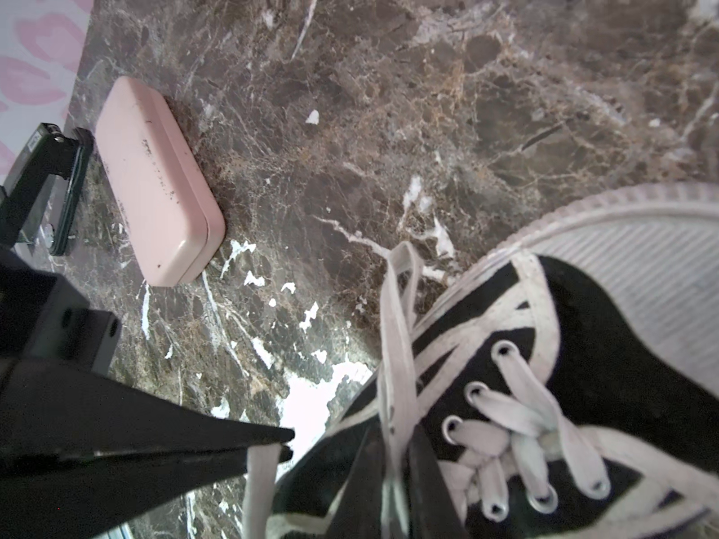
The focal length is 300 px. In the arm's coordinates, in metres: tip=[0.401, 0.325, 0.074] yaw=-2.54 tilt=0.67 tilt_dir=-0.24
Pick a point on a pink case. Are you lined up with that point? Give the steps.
Pink case: at (169, 208)
Spot straight below the gripper: (450, 381)
Offset right in the image ≈ -0.192 m
Offset up in the image ≈ 0.094 m
Image right, in the arm's axes = (cos(yaw), sin(yaw)) = (cos(-2.54), sin(-2.54)) = (-0.824, -0.566)
Image up, in the arm's axes = (-sin(yaw), cos(yaw)) = (0.566, -0.824)
Move = offset right × image right + offset up × image up = -0.192 × (-0.824, -0.566) + 0.094 × (0.566, -0.824) = (0.211, 0.031) m
New position = tip + move = (0.401, 0.325) + (0.211, 0.031) = (0.612, 0.356) m
Length of the move = √(0.211² + 0.031²) = 0.213 m
Lined up (within 0.02 m)? 0.213 ≥ 0.02, so no
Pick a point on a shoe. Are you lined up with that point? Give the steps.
Shoe: at (606, 378)
Spot straight below the gripper: (450, 381)
Offset right in the image ≈ 0.059 m
Offset up in the image ≈ 0.021 m
Image right, in the arm's axes = (cos(yaw), sin(yaw)) = (cos(-2.54), sin(-2.54)) = (-0.824, -0.566)
Image up, in the arm's axes = (-sin(yaw), cos(yaw)) = (0.566, -0.824)
Move = offset right × image right + offset up × image up = 0.059 × (-0.824, -0.566) + 0.021 × (0.566, -0.824) = (-0.037, -0.051) m
New position = tip + move = (0.401, 0.325) + (-0.037, -0.051) = (0.364, 0.274) m
Length of the move = √((-0.037)² + (-0.051)²) = 0.063 m
Lined up (within 0.02 m)? 0.063 ≥ 0.02, so no
